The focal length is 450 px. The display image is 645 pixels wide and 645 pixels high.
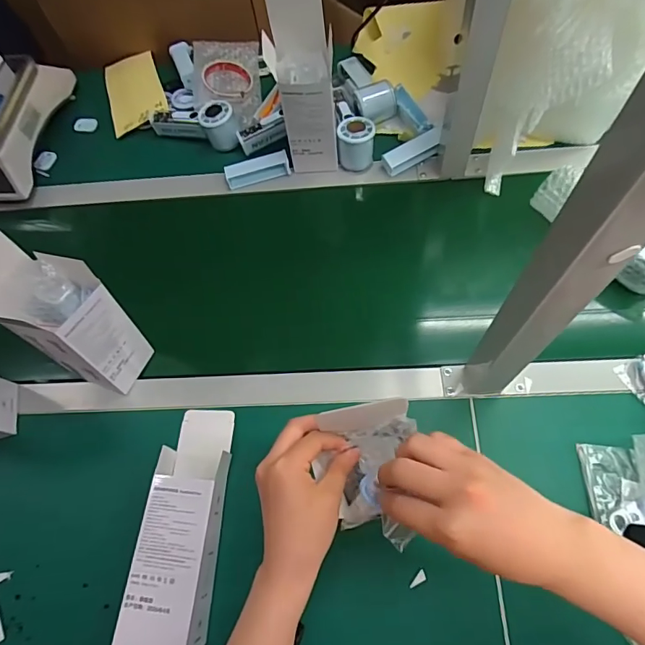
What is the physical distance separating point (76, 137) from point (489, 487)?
86.5 centimetres

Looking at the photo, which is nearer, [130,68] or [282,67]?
[282,67]

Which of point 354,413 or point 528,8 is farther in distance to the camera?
point 528,8

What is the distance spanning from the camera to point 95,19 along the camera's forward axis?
0.799m

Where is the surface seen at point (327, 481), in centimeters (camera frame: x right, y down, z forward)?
(0.4, 11.9, 33.5)

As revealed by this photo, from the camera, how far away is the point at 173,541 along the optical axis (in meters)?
0.453

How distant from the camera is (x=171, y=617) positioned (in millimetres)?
427

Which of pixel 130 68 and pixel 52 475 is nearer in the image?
pixel 52 475

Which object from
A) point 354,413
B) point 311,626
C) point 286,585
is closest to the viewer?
point 286,585

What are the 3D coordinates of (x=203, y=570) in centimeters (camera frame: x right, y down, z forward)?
(-12.0, 25.0, 45.3)

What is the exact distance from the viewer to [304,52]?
55.9cm

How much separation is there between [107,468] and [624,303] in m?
0.721

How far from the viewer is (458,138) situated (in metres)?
0.616

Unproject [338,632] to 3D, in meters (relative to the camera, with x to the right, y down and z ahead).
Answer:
(0.017, 0.339, 0.491)

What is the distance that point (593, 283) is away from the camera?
0.994ft

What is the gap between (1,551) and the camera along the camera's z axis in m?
0.536

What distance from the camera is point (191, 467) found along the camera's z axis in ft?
1.811

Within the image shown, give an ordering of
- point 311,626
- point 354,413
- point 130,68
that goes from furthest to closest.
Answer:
point 130,68, point 311,626, point 354,413

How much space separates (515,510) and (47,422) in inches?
22.99

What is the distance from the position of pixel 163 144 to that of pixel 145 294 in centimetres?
36.1

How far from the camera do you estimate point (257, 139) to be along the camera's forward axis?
2.386ft

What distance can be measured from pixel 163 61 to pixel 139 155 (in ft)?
0.734

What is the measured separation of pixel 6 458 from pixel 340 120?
0.666 m
